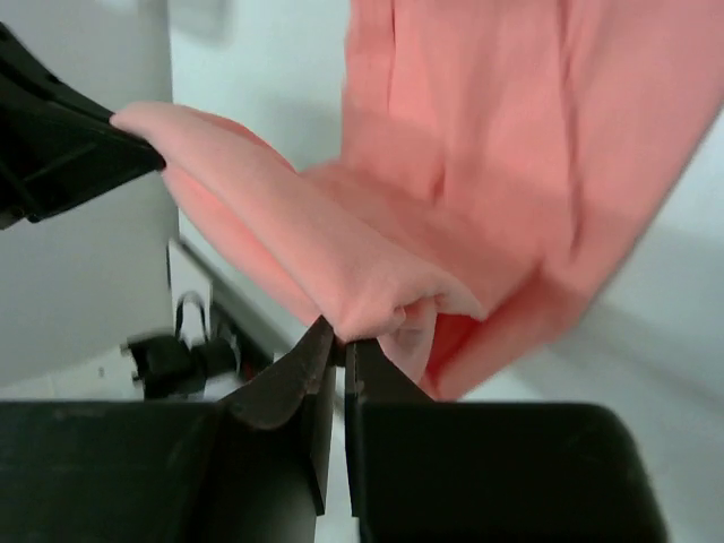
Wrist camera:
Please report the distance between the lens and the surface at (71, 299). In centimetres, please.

Depth: 76.6 cm.

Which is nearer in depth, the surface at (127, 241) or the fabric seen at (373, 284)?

That's the fabric seen at (373, 284).

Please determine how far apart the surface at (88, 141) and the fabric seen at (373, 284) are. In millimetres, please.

That's roughly 217 mm.

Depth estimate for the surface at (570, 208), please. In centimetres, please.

That's 24.3 cm.

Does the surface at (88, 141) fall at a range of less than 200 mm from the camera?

No.

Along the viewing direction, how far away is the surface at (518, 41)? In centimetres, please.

Around 24.3 cm.

